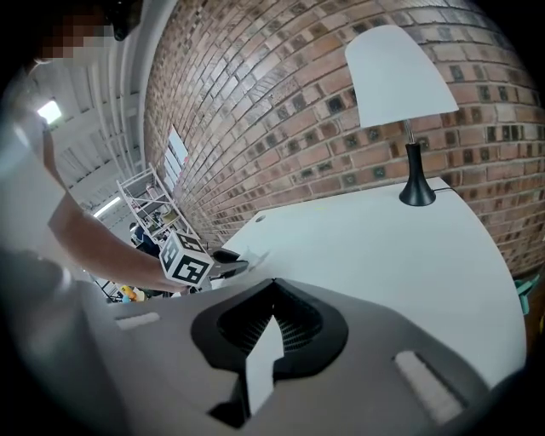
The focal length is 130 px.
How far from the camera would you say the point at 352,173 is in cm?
38.0

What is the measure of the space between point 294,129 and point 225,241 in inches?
53.28

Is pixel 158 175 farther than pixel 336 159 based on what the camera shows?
Yes

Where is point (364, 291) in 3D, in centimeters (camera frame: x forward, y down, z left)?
(15.1, 11.2, -13.5)

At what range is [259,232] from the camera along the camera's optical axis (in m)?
0.51

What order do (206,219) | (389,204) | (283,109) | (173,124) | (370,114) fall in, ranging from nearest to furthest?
(370,114) → (389,204) → (283,109) → (173,124) → (206,219)

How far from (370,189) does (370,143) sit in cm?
15.0

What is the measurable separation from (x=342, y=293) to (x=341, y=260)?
0.07 meters

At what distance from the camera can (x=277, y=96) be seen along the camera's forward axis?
1.146 feet

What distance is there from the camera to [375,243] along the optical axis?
20.8 centimetres

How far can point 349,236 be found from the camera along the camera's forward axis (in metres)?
0.26

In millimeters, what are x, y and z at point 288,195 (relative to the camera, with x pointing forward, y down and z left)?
(583, -96, -65)

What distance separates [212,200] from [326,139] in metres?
0.96

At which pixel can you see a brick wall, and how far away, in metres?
(280, 102), 0.359 metres

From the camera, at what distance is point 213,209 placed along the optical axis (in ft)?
3.63

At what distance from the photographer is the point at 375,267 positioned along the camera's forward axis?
171 mm

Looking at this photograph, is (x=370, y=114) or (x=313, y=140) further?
(x=313, y=140)

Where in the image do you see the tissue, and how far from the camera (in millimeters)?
[255,255], 382 millimeters

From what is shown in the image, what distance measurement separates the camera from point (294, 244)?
33.6 cm
